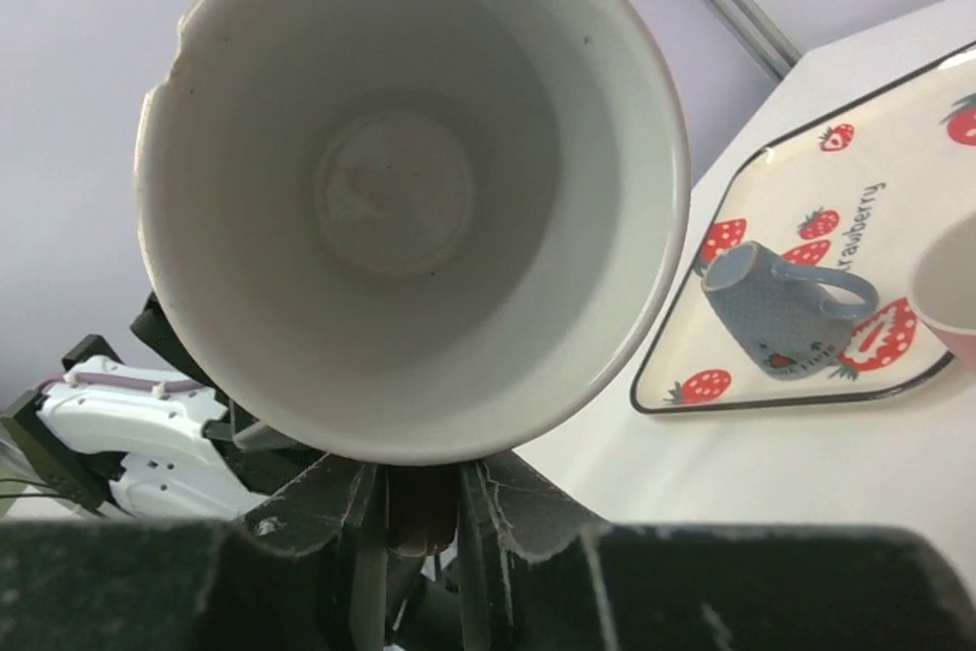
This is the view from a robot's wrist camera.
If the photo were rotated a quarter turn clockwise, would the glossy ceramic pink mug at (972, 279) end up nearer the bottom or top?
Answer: bottom
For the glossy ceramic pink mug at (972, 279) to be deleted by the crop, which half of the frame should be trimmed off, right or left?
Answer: right
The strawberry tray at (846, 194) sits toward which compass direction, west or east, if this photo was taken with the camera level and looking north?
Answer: east
